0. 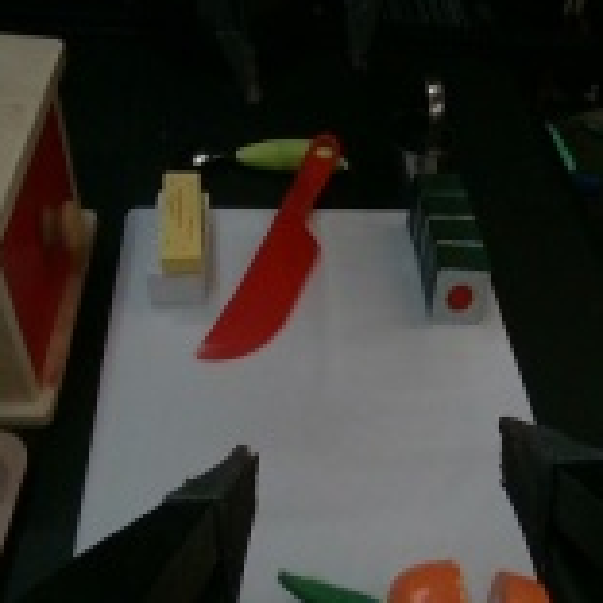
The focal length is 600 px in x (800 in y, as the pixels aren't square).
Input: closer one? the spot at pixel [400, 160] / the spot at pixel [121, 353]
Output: the spot at pixel [121, 353]
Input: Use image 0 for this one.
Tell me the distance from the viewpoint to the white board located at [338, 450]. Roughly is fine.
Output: about 0.36 meters
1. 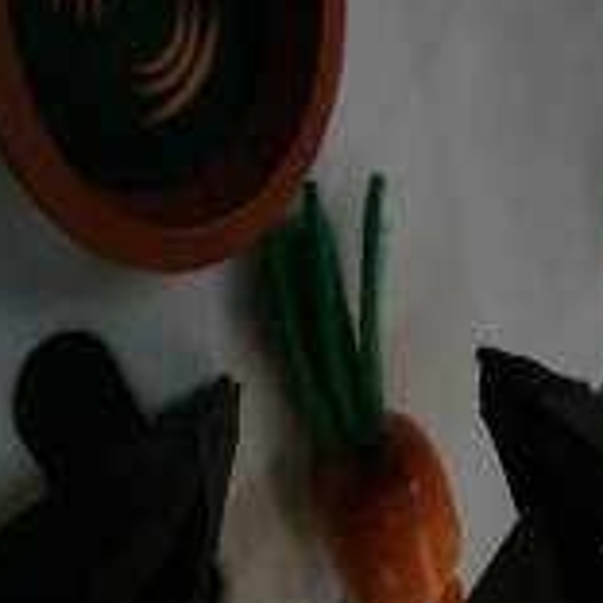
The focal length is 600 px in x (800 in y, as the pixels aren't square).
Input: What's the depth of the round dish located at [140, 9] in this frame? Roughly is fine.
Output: about 0.11 meters
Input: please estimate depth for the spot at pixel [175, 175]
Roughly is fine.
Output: about 0.12 meters
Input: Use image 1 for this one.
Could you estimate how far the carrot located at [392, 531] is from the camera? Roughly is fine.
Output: about 0.16 meters
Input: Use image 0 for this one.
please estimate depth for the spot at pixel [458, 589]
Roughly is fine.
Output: about 0.27 meters
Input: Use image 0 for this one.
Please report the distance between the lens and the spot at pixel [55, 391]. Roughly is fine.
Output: about 0.37 meters
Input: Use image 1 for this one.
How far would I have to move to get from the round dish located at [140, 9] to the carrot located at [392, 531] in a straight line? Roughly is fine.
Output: about 0.11 meters
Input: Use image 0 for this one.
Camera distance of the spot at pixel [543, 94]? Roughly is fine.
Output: about 0.69 meters
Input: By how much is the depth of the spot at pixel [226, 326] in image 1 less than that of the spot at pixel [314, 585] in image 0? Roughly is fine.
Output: 0.14 meters
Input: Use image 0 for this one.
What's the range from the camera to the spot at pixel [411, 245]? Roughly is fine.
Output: about 0.47 meters
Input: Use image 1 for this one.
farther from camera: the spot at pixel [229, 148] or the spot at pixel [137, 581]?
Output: the spot at pixel [229, 148]
